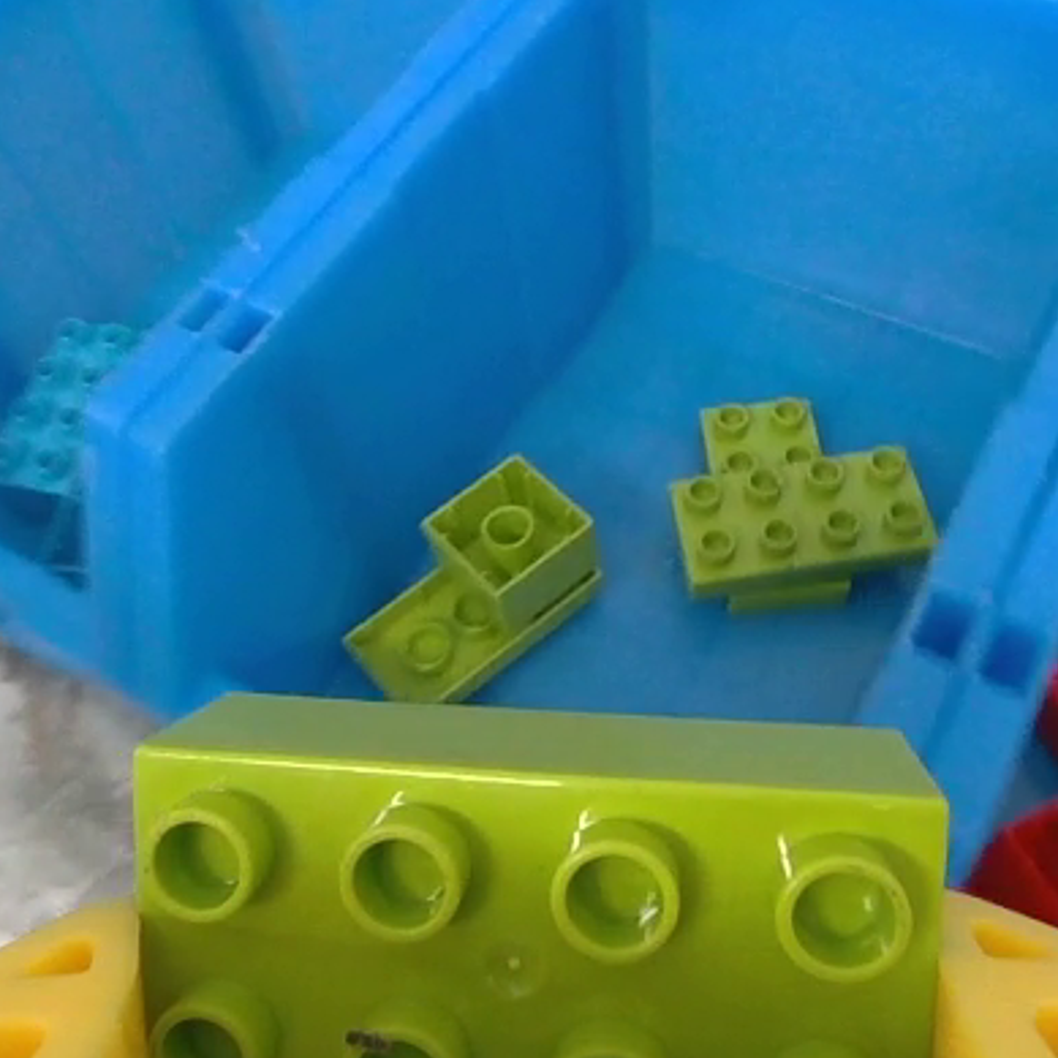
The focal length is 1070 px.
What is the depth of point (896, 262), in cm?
31.3
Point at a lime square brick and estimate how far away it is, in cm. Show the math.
Pixel: (509, 534)
Endpoints: (472, 484), (557, 600)
Size in pixels = √((557 - 472)² + (600 - 484)²) = 144 px
Actual size ≈ 3.7 cm
Depth = focal length × actual size / size in pixels = 1070 × 3.7 / 144 = 27.5 cm
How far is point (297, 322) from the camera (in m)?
0.218
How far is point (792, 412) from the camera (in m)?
0.306
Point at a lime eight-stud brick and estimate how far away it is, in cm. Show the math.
Pixel: (613, 939)
Endpoints: (143, 912), (933, 963)
Size in pixels = √((933 - 143)² + (963 - 912)²) = 792 px
Actual size ≈ 6.1 cm
Depth = focal length × actual size / size in pixels = 1070 × 6.1 / 792 = 8.2 cm
